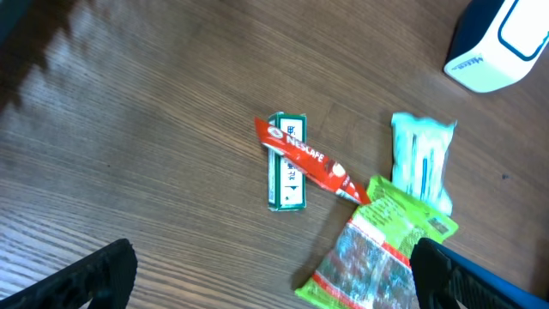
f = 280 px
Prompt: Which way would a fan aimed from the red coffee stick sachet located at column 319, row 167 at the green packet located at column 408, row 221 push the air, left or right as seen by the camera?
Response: right

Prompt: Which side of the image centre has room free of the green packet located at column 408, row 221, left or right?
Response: left

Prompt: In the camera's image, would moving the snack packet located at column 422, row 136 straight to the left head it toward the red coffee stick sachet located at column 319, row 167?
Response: yes

